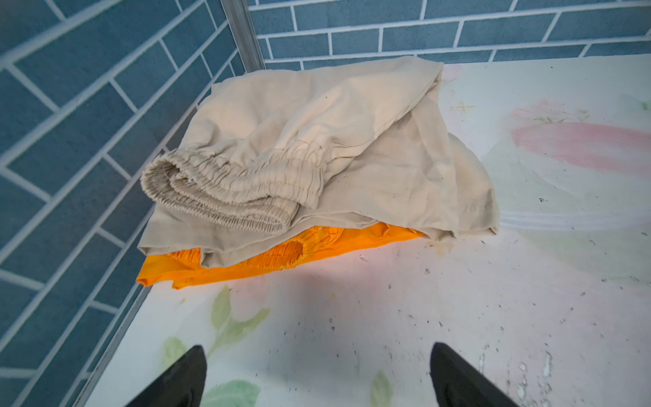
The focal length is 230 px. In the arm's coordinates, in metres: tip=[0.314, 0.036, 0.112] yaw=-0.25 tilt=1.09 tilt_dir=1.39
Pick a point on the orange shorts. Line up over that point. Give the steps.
Orange shorts: at (246, 263)
Going straight down, the gripper lands at: (332, 371)
Offset right in the image ≈ -0.079 m
Offset up in the image ≈ 0.084 m
Image right, in the arm's axes = (cos(yaw), sin(yaw)) = (cos(-0.25), sin(-0.25)) = (0.969, -0.247)
Image up, in the arm's axes = (-sin(yaw), cos(yaw)) = (0.247, 0.969)
Move = offset right · image right + offset up · image up = -0.079 · (0.969, -0.247) + 0.084 · (0.247, 0.969) = (-0.056, 0.101) m
New position = tip + move = (0.314, 0.036) + (-0.056, 0.101) = (0.258, 0.137) m
Distance to move = √((-0.056)² + 0.101²) = 0.115 m
Already lined up (within 0.02 m)? 0.115 ≥ 0.02, so no
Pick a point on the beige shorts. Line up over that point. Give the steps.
Beige shorts: at (317, 141)
Going straight down, the gripper lands at: (332, 371)
Offset right in the image ≈ 0.001 m
Offset up in the image ≈ 0.131 m
Image right, in the arm's axes = (cos(yaw), sin(yaw)) = (cos(-0.25), sin(-0.25)) = (0.969, -0.247)
Image up, in the arm's axes = (-sin(yaw), cos(yaw)) = (0.247, 0.969)
Move = offset right · image right + offset up · image up = 0.001 · (0.969, -0.247) + 0.131 · (0.247, 0.969) = (0.033, 0.127) m
New position = tip + move = (0.314, 0.036) + (0.033, 0.127) = (0.347, 0.163) m
Distance to move = √(0.033² + 0.127²) = 0.131 m
Already lined up (within 0.02 m)? 0.131 ≥ 0.02, so no
